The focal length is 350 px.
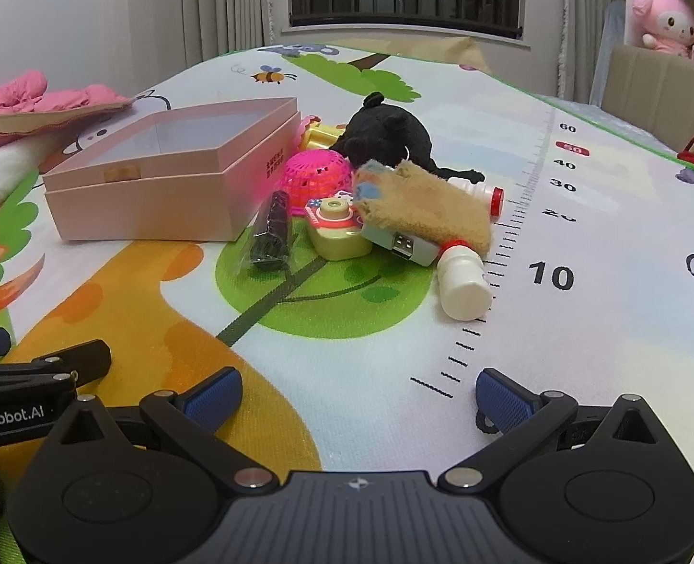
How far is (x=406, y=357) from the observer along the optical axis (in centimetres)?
15.7

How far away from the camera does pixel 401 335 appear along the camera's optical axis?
168mm

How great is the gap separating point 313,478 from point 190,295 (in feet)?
0.543

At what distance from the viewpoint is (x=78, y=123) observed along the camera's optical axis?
423mm

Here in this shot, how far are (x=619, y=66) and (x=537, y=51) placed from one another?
88.8 centimetres

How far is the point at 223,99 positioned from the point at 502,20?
2.026m

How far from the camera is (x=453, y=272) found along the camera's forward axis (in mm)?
172

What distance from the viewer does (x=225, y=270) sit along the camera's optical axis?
21.3cm

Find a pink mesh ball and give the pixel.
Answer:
(316, 174)

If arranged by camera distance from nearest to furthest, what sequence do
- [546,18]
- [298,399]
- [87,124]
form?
[298,399] < [87,124] < [546,18]

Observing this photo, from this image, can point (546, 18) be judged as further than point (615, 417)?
Yes

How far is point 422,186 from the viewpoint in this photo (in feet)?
0.707

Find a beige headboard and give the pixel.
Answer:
[664, 84]

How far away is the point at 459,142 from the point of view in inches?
16.31

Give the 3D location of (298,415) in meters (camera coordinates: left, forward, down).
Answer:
(0.019, 0.133, 0.052)

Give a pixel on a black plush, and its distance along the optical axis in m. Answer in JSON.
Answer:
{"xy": [387, 132], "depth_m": 0.270}

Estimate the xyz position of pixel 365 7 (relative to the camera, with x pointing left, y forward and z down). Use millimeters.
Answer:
(-93, 1641, -1603)

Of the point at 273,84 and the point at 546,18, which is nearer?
the point at 273,84

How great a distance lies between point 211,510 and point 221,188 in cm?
20.8

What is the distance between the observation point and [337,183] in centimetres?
26.9

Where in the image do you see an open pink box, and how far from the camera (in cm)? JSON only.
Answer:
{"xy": [161, 180], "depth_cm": 21.8}
